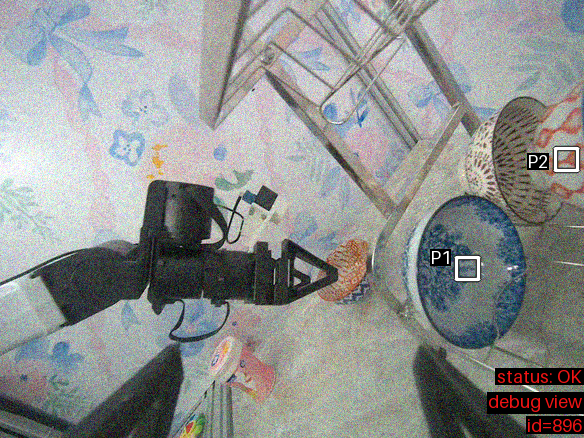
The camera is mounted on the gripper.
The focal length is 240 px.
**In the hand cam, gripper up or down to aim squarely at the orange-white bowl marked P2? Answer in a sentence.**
The answer is up.

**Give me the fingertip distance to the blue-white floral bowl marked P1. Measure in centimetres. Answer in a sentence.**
The fingertips are 23.4 cm from the blue-white floral bowl marked P1.

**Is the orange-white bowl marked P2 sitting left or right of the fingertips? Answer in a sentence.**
For the orange-white bowl marked P2, it's right.

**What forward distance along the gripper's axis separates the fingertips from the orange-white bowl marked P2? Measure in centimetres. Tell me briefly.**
Around 11.0 cm to go.

